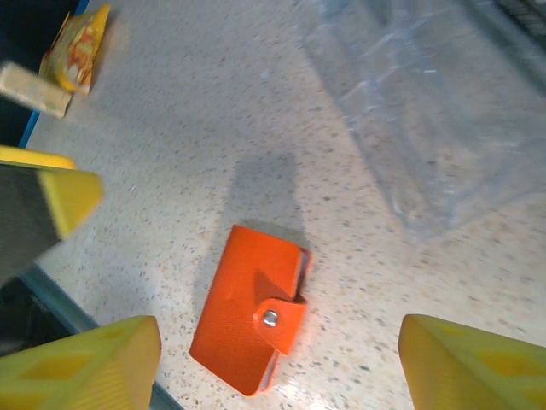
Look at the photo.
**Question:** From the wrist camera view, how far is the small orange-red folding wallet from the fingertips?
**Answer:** Measured from the fingertips, the small orange-red folding wallet is 13.9cm away.

